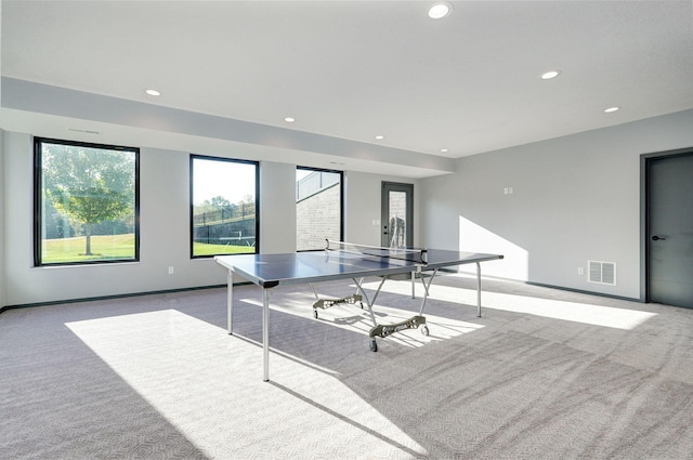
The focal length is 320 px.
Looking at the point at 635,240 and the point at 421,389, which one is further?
the point at 635,240

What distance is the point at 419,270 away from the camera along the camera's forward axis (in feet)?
8.95

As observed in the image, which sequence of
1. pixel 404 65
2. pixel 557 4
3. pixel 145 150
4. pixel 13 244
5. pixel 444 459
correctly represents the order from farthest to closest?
pixel 145 150
pixel 13 244
pixel 404 65
pixel 557 4
pixel 444 459

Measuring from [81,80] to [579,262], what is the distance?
7018mm

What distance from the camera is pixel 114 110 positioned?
11.7ft

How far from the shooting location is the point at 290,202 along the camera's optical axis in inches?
243

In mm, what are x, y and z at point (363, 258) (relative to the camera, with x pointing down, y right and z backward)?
(297, 177, -3346)

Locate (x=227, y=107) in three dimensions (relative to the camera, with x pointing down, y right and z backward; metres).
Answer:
(-1.53, -1.49, -3.97)

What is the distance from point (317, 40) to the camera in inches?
98.2

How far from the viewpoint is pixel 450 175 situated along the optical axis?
7273 mm

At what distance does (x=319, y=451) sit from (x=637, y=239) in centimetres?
529

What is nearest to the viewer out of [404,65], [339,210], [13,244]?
[404,65]

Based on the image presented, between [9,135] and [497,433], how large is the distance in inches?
234

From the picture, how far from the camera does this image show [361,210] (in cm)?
717

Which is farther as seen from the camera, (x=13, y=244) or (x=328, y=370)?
(x=13, y=244)

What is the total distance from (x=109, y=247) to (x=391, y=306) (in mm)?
4207

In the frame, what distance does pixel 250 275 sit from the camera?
2215 millimetres

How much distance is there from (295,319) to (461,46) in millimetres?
3147

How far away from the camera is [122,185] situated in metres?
4.79

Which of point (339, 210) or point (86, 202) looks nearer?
point (86, 202)

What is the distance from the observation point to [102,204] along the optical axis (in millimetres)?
4637

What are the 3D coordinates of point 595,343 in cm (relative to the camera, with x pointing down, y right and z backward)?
(105, 229, -292)

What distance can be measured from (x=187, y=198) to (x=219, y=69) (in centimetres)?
280
